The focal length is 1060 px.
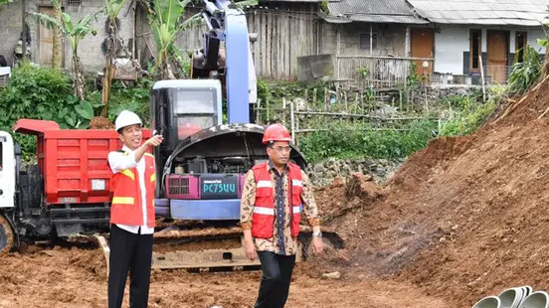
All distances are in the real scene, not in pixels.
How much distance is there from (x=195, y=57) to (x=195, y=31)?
47.0ft

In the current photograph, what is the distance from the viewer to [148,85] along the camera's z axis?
2997 cm

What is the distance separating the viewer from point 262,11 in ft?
110

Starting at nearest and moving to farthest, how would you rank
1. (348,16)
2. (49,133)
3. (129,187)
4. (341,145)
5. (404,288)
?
(129,187) → (404,288) → (49,133) → (341,145) → (348,16)

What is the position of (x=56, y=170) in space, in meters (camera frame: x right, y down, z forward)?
(-3.31, 0.25, 16.17)

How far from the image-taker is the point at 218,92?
1627 cm

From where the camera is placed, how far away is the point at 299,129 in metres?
28.5

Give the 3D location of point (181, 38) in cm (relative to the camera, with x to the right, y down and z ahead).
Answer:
(-288, -359, 3283)

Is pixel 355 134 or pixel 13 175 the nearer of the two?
pixel 13 175

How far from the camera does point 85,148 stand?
1628 centimetres

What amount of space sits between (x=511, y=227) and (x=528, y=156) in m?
2.04

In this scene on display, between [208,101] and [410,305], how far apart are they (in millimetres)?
5926

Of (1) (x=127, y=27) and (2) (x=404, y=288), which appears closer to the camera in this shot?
(2) (x=404, y=288)

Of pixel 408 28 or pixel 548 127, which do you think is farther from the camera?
pixel 408 28

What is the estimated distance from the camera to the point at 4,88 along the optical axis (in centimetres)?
2909

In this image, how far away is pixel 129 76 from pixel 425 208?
54.1ft

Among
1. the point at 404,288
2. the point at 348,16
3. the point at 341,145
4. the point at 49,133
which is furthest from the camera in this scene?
the point at 348,16

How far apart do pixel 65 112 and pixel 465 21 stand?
14.0m

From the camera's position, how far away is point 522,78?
56.8 ft

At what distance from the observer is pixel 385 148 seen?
28.7 meters

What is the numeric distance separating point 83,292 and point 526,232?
207 inches

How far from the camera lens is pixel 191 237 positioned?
1438 centimetres

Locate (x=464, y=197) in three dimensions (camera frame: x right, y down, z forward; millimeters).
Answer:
(2560, 582, 14127)
